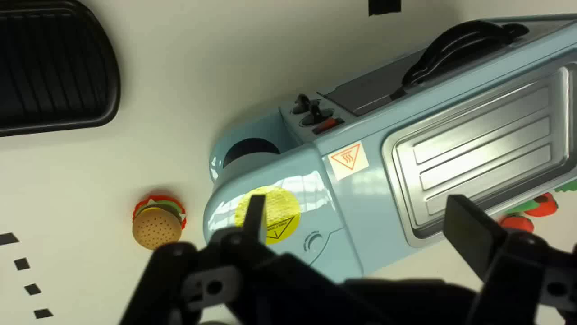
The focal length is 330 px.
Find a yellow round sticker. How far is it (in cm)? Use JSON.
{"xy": [283, 212], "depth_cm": 32.4}
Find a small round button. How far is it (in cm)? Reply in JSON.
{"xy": [317, 243], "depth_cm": 34.4}
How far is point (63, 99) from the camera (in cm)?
42.0
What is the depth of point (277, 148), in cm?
44.4
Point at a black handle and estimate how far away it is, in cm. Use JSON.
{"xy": [464, 45], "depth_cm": 32.0}
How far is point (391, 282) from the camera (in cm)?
9.7
